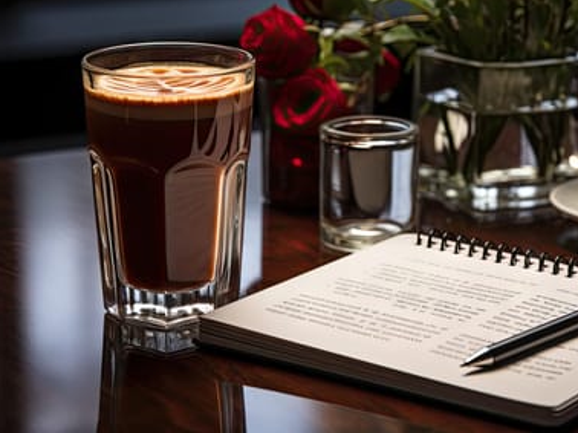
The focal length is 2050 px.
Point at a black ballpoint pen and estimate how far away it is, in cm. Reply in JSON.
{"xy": [568, 325], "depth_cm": 94.7}
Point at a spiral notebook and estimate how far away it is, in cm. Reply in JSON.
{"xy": [461, 315], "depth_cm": 97.1}
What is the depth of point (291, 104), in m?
1.197
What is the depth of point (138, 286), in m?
0.979
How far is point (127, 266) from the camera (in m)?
0.978
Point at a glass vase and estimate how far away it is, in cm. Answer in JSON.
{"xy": [500, 130], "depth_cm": 120.2}
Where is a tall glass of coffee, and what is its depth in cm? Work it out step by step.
Pixel: (168, 178)
Opposite edges: (162, 349), (168, 43)
Apparent size = √((168 - 162)² + (349 - 43)²) = 306 px
Real size ≈ 14.5 cm
Depth = focal length · real size / apparent size = 2050 · 14.5 / 306 = 97.1 cm
